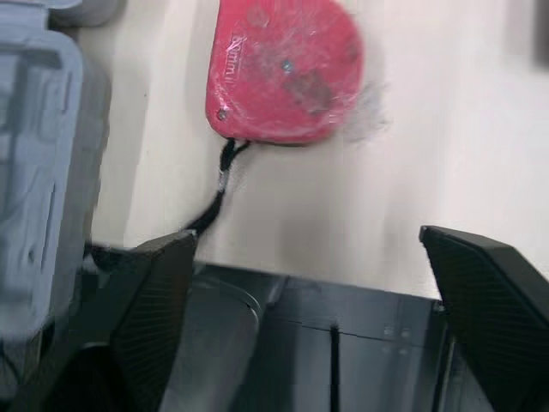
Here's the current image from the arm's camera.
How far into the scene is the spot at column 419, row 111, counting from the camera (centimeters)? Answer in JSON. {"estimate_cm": 14.3}
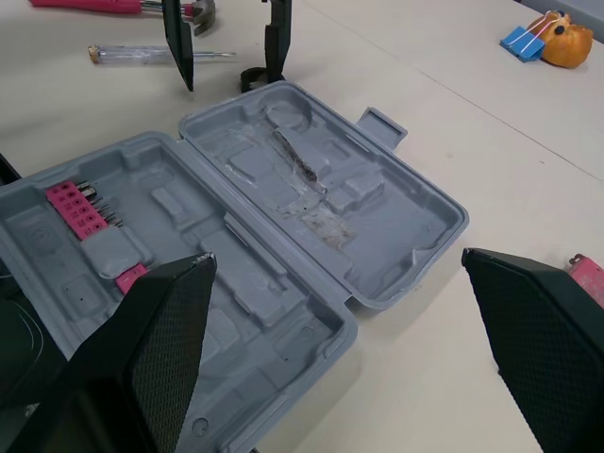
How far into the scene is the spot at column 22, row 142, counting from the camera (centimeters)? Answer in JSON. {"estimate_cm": 25.8}
